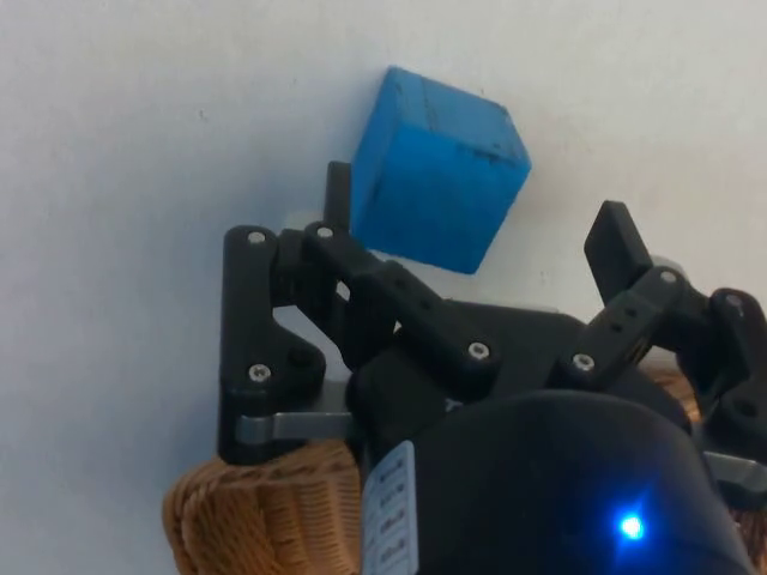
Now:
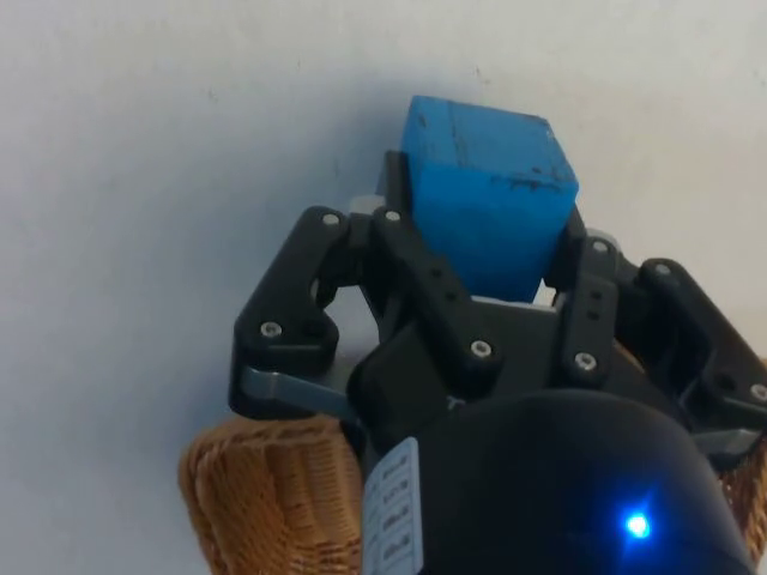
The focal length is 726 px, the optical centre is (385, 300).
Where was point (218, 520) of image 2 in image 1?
[205, 562]
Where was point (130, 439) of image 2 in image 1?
[112, 472]
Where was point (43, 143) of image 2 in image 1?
[21, 165]
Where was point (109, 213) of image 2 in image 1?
[92, 239]
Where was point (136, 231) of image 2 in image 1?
[120, 258]
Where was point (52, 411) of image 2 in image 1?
[30, 443]
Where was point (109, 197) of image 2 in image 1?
[92, 222]
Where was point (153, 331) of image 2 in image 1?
[138, 361]
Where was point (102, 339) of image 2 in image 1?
[83, 369]
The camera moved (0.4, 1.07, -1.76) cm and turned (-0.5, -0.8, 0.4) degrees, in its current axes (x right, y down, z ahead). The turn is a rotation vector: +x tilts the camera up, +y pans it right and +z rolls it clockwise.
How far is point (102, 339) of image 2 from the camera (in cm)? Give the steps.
In image 1: (83, 369)
Lens distortion: small
Corrected for the turn = (83, 369) rotated by (0.5, 0.8, -0.4) degrees = (96, 364)
Parallax in y = 364 - 339 = 25 px
Pixels from centre = 364 - 300 = 64 px
Depth = (focal length * move down - pixels from centre * move ahead) / parallax = (726 * 1.07 - 64 * (-1.76)) / 25 = (776.82 - (-112.64)) / 25 = 889.46 / 25 = 35.6 cm
